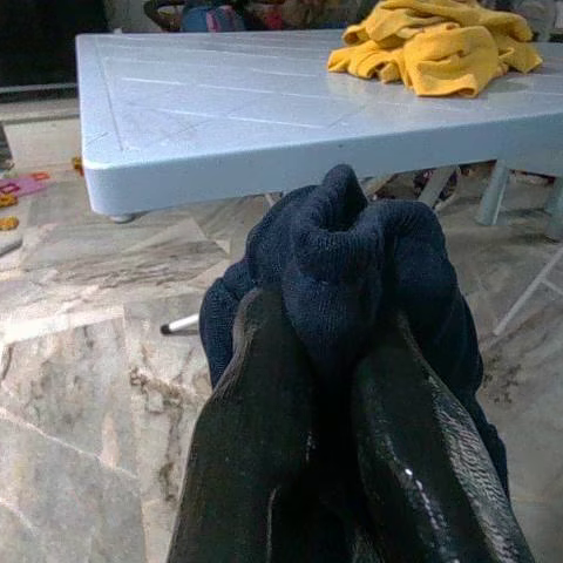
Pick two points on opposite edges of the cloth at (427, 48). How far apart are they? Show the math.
Physical span ≈ 26.3 cm
Endpoints: (340, 48), (534, 48)
Apparent span = 534 − 340 = 194 px
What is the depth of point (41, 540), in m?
0.83
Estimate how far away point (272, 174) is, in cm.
40.5
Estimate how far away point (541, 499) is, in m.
0.91
